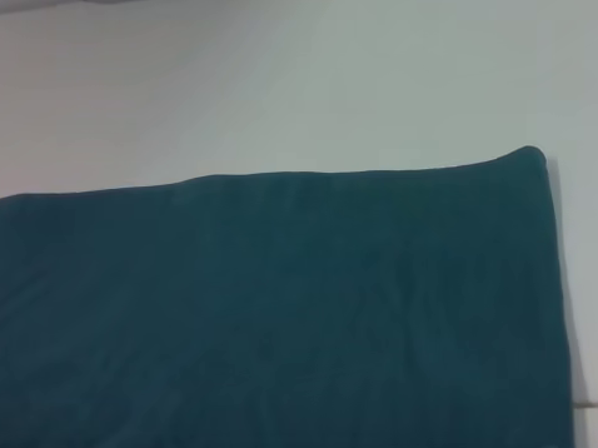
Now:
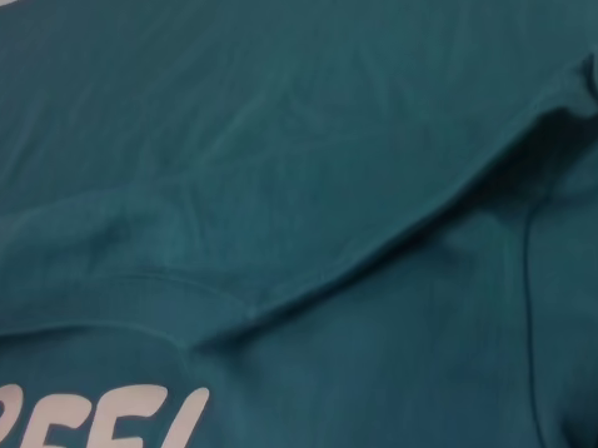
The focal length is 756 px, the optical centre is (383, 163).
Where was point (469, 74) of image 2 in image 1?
out of view
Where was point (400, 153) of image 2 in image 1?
out of view
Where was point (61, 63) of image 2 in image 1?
out of view
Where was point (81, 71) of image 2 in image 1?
out of view
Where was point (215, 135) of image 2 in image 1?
out of view
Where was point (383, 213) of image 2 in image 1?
out of view
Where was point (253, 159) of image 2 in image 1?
out of view
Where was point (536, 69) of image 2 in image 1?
out of view
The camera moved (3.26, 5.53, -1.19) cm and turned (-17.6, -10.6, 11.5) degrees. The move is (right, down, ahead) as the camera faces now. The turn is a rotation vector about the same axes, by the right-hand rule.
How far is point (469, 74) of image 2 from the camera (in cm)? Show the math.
In image 1: out of view, so can't triangulate
Estimated depth ≈ 32.8 cm
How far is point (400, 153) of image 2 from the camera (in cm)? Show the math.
In image 1: out of view, so can't triangulate
Estimated depth ≈ 31.8 cm
